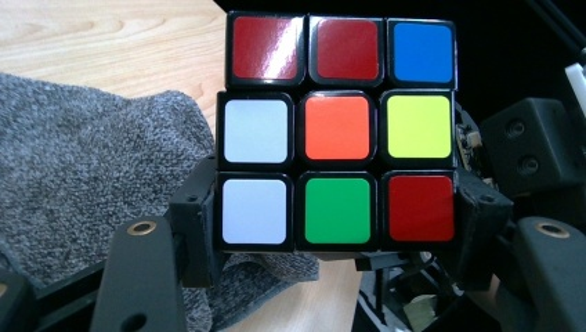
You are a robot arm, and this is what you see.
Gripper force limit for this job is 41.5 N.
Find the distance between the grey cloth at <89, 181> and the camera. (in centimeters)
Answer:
Looks like 16.1 cm.
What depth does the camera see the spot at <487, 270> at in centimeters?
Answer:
The spot at <487, 270> sits about 7.6 cm away.
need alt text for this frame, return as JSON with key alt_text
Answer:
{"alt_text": "A puzzle cube with coloured squares held between black gripper fingers, with a grey cloth on a light wood surface behind it"}
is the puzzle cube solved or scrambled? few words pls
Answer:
scrambled
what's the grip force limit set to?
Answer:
The grip force limit is set to 41.5 N.
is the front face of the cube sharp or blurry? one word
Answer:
Sharp
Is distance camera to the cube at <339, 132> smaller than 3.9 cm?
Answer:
No
